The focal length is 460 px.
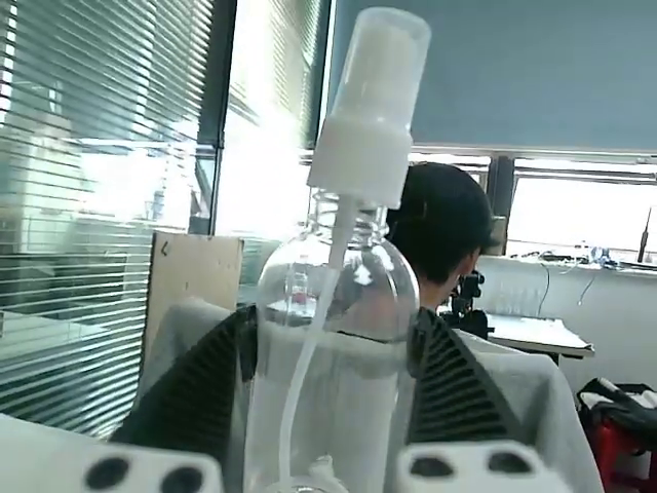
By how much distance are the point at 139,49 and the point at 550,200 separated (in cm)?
182.3

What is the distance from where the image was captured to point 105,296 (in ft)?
3.71

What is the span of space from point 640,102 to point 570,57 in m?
0.32

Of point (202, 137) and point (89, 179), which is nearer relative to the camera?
point (89, 179)

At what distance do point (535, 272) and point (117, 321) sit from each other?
1.78 metres

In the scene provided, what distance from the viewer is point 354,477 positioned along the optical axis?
136 mm

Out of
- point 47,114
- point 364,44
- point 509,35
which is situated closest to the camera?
point 364,44

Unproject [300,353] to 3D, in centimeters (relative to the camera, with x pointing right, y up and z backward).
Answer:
(-1.0, -2.9, -12.4)

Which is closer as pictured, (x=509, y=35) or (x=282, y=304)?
(x=282, y=304)

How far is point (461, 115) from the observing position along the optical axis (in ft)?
6.49

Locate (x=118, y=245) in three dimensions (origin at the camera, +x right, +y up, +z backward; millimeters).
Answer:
(-546, 2, -1159)

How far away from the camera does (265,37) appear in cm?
167.6

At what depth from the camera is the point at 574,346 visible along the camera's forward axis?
163.8 cm

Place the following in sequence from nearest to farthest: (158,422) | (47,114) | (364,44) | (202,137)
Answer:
1. (158,422)
2. (364,44)
3. (47,114)
4. (202,137)

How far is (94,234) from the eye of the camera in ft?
3.57

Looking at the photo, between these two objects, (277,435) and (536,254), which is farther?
(536,254)

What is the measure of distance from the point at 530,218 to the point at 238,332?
2286mm

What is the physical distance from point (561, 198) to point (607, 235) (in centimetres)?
25.7

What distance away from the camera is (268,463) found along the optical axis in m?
0.14

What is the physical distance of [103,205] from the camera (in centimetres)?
110.1

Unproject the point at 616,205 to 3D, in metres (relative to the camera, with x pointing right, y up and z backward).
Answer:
(1.256, 0.184, -2.091)

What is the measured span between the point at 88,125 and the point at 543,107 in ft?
5.45

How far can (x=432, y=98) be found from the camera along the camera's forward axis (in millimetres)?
2011
